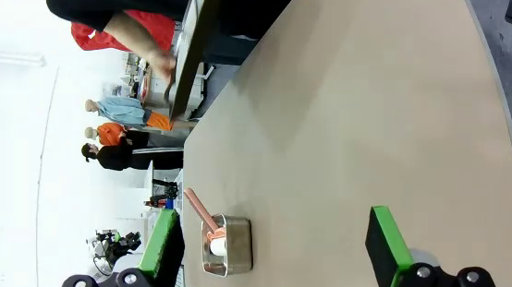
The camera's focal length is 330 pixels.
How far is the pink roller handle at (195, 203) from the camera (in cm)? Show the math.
Actual span ≈ 10.9 cm
Edges: (185, 188), (215, 230)
Span in the image = sqrt((215 - 185)^2 + (230 - 188)^2) = 52 px
Distance = focal length * actual span / span in the image = 330 * 10.9 / 52 = 69.2 cm
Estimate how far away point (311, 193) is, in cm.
46.2
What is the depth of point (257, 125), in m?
0.65
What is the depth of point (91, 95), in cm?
428.7
